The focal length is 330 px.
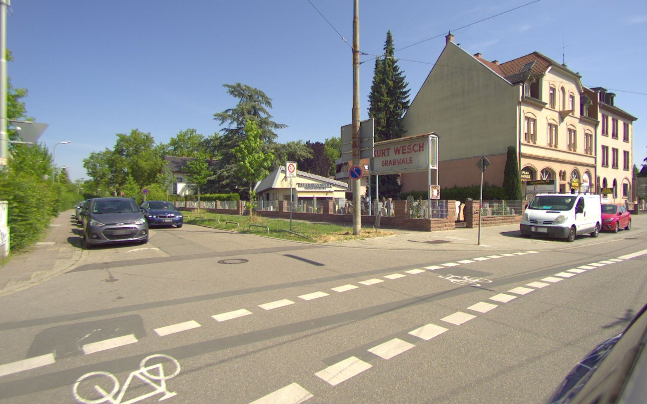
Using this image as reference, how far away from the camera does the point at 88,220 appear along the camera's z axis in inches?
380

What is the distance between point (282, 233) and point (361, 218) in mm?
6495

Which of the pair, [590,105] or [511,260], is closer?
[511,260]

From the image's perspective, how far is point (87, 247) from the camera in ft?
32.2

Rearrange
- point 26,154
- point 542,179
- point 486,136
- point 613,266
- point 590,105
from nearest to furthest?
point 613,266
point 542,179
point 486,136
point 590,105
point 26,154

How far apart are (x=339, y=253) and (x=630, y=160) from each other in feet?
161

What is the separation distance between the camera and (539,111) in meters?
28.1

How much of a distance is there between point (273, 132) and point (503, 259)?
225 ft

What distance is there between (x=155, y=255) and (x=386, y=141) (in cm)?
1300

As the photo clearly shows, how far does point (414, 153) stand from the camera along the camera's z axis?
16.6 meters

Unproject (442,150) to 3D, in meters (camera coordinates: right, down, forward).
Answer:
(11.67, -4.36, 31.67)

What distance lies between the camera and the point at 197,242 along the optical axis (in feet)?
36.3

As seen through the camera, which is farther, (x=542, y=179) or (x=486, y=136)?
(x=486, y=136)

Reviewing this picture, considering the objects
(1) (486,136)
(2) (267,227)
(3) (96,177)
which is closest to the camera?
(2) (267,227)

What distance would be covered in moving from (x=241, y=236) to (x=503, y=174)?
2159cm

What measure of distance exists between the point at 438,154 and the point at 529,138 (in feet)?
24.5

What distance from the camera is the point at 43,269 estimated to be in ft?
23.2

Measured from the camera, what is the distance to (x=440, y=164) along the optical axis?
31.9 m

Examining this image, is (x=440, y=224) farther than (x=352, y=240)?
Yes

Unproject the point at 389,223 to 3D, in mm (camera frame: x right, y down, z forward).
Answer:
(3469, 1210, 16600)

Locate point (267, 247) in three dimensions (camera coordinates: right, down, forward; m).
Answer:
(-1.54, 1.44, 10.06)

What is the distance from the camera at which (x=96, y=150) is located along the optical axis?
253ft

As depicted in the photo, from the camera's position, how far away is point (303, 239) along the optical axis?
11866 mm
